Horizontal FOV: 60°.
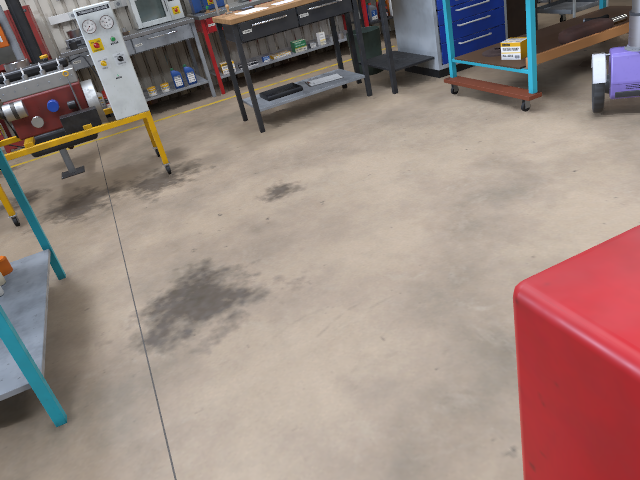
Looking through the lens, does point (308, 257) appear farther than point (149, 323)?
Yes

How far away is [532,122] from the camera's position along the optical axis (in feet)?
11.718

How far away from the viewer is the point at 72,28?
20.135ft

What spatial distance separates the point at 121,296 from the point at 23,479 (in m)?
1.054

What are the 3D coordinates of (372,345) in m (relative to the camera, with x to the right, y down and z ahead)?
(0.191, 0.384, 2.017)

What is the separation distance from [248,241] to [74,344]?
38.67 inches

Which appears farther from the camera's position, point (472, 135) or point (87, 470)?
point (472, 135)

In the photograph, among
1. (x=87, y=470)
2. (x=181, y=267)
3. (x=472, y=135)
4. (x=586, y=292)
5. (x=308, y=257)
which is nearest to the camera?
(x=586, y=292)

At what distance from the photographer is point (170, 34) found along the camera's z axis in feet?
19.340

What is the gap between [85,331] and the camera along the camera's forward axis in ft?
8.284

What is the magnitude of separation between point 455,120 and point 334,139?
2.889 ft

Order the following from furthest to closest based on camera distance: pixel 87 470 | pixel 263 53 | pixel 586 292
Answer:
pixel 263 53 > pixel 87 470 > pixel 586 292

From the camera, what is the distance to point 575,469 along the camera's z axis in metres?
0.265

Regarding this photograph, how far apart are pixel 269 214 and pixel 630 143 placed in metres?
2.022

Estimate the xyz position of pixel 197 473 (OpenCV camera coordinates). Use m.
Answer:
(-0.372, 0.708, 1.680)

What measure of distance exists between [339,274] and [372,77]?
3.558 meters

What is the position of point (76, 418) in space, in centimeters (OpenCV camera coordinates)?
(-88.7, 65.0, 201.7)

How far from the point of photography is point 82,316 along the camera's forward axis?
8.690 ft

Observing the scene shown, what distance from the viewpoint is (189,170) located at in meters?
4.220

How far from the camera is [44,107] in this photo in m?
3.878

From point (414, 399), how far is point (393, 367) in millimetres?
167

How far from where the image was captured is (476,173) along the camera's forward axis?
10.136 feet
